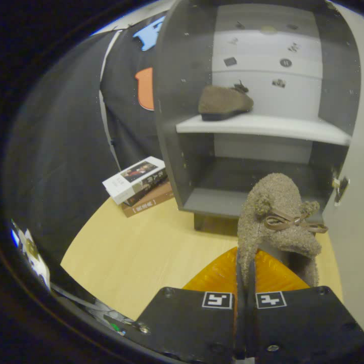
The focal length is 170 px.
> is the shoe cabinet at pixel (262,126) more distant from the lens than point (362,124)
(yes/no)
yes
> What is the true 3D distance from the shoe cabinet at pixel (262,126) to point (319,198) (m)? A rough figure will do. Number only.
0.26
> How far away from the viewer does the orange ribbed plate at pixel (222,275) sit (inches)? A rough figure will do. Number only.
4
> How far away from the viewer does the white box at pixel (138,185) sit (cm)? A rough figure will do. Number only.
61
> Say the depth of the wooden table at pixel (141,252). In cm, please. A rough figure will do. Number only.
46
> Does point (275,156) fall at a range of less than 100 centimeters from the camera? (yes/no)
yes
